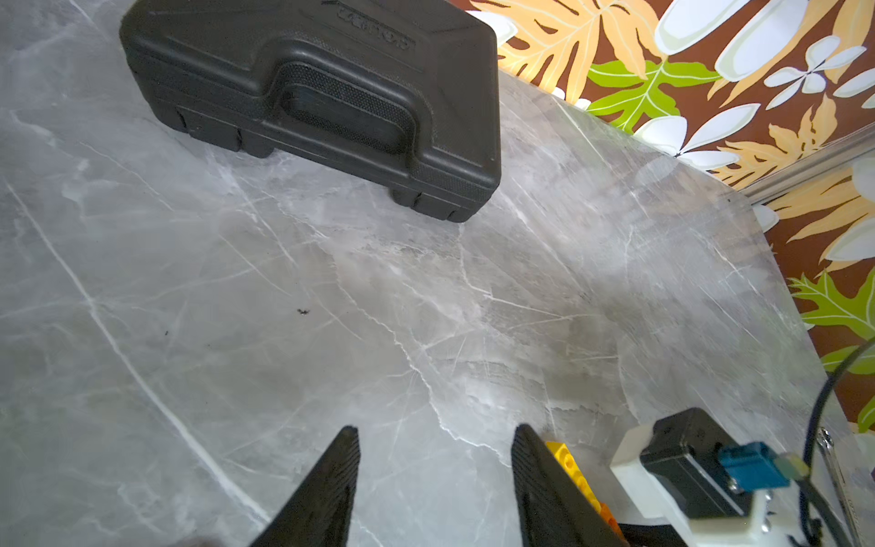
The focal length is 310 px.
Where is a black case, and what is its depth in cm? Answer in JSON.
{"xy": [357, 84], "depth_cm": 20.8}
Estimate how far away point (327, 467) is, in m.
0.076
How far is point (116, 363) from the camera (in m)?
0.155
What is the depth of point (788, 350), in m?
0.455
